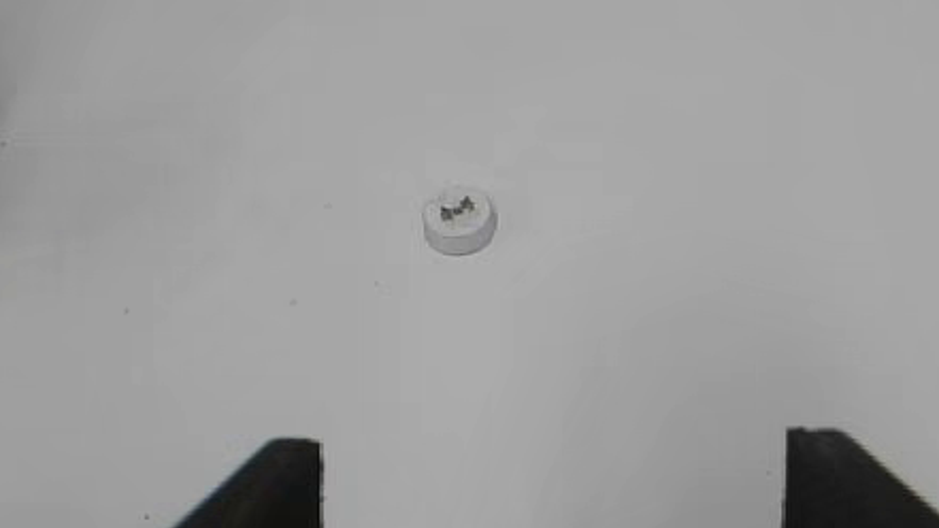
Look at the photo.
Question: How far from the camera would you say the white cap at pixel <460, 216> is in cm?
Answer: Close to 42.1 centimeters.

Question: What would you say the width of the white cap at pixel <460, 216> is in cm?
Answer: Around 2.9 centimeters across.

